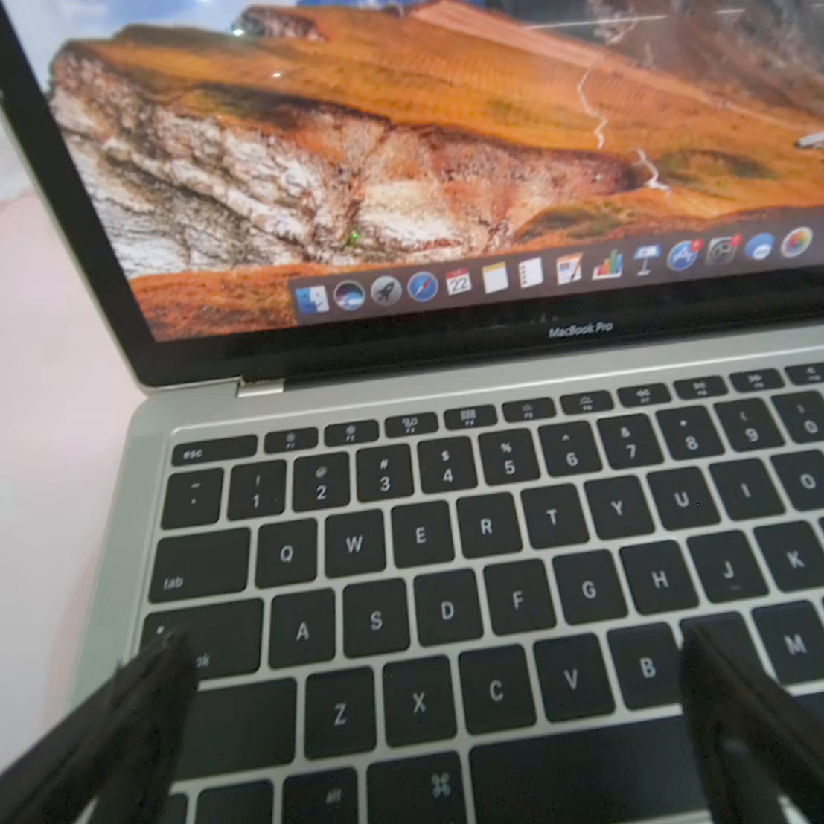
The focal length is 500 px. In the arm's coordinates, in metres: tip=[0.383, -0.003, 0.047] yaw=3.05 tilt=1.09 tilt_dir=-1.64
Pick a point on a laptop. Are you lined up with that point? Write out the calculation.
Laptop: pixel (543, 231)
Going straight down, the gripper lands at: (444, 676)
Offset right in the image ≈ 0.033 m
Offset up in the image ≈ 0.106 m
Image right, in the arm's axes = (cos(yaw), sin(yaw)) = (cos(3.05), sin(3.05)) = (-0.996, 0.091)
Image up, in the arm's axes = (-sin(yaw), cos(yaw)) = (-0.091, -0.996)
Move = offset right × image right + offset up × image up = 0.033 × (-0.996, 0.091) + 0.106 × (-0.091, -0.996) = (-0.043, -0.103) m
Goal = tip + move = (0.383, -0.003) + (-0.043, -0.103) = (0.340, -0.106) m
Distance to move = √((-0.043)² + (-0.103)²) = 0.112 m
Lined up (within 0.02 m)? 0.112 ≥ 0.02, so no
